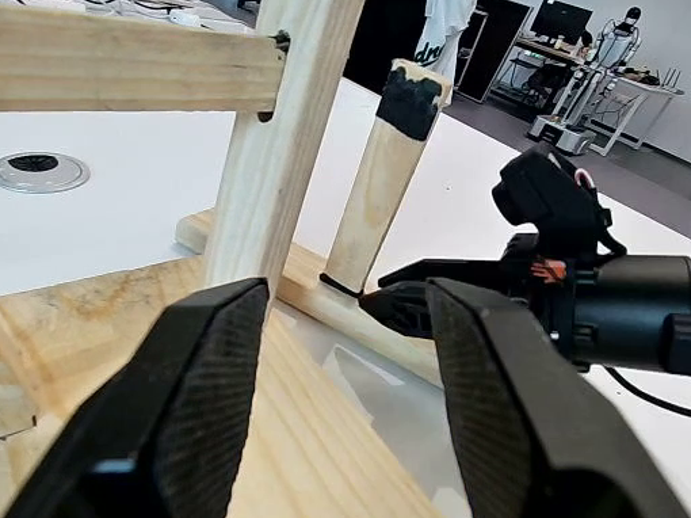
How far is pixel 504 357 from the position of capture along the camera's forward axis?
6.3cm

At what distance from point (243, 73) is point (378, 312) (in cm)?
13.5

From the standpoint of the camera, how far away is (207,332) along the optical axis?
6.7 centimetres

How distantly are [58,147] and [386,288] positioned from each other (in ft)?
0.949

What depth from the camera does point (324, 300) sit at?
9.53 inches

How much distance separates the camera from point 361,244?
0.751 ft

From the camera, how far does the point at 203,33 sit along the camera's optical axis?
0.127 meters

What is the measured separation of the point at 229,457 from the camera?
76mm

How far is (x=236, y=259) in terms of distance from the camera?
0.572 feet

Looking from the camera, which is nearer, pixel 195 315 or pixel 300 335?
pixel 195 315

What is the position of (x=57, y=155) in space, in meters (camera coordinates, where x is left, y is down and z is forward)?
(0.219, -0.079, 0.311)

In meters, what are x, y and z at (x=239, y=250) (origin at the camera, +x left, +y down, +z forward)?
(0.045, -0.004, 0.173)

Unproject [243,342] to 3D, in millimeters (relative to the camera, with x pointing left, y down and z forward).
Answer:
(21, 17, 83)

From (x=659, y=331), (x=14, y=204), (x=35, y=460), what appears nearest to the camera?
(x=35, y=460)

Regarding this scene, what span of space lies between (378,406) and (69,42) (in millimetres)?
189

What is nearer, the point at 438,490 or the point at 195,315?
the point at 195,315

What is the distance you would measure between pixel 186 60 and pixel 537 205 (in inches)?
5.51

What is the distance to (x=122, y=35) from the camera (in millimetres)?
113

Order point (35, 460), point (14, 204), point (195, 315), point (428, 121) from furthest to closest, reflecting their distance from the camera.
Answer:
point (14, 204) → point (428, 121) → point (35, 460) → point (195, 315)

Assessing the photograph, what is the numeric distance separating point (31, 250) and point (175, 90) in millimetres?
168

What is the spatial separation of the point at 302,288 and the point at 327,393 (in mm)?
81

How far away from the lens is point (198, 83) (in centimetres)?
13.2

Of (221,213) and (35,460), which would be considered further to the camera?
(221,213)
